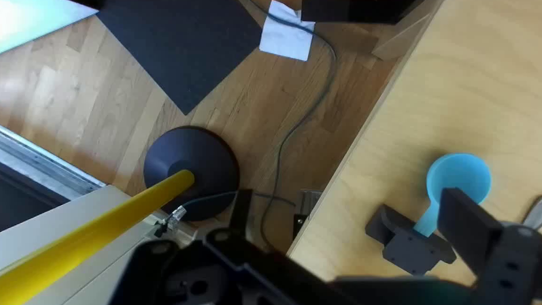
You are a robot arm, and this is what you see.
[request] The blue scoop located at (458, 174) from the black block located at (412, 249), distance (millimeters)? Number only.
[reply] 104
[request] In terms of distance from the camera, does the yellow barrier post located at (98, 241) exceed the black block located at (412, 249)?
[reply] Yep.
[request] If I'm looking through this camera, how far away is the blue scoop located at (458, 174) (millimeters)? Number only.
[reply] 406
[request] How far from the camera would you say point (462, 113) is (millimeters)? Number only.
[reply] 410
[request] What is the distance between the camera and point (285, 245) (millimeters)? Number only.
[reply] 1313
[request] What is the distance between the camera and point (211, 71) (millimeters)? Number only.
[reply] 1209
